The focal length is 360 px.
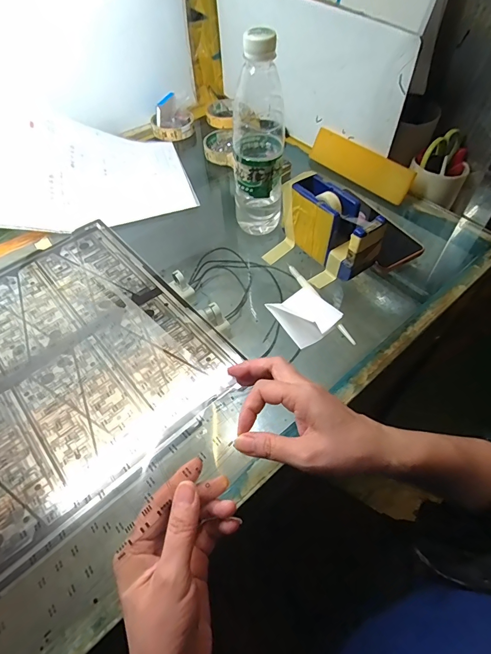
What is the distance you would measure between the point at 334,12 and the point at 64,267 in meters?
0.505

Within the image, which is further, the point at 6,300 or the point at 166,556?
the point at 6,300

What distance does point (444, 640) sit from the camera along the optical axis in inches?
8.80

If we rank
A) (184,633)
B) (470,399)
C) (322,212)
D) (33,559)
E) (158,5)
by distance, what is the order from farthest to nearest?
(470,399)
(158,5)
(322,212)
(33,559)
(184,633)

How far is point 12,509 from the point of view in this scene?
0.311 meters

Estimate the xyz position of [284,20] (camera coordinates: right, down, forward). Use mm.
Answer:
(61, -476, 556)

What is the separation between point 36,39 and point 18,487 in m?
0.697

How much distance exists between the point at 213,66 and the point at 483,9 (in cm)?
48.3

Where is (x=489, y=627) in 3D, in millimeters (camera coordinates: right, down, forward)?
(143, 176, 210)

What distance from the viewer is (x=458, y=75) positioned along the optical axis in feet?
1.741

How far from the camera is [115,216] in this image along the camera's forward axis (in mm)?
555

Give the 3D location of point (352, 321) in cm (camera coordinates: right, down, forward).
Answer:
(19.2, -0.9, 64.3)

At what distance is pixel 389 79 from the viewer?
0.480m

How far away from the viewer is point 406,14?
0.490m

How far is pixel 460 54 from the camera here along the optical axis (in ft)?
1.701

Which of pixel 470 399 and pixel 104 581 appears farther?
pixel 470 399

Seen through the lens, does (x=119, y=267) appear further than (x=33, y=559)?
Yes

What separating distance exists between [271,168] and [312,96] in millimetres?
268

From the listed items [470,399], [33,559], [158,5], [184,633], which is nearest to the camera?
[184,633]

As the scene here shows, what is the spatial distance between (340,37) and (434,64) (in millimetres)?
165

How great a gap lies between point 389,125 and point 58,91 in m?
0.562

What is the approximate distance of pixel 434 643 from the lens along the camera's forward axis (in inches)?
8.91

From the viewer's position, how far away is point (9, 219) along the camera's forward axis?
1.621ft
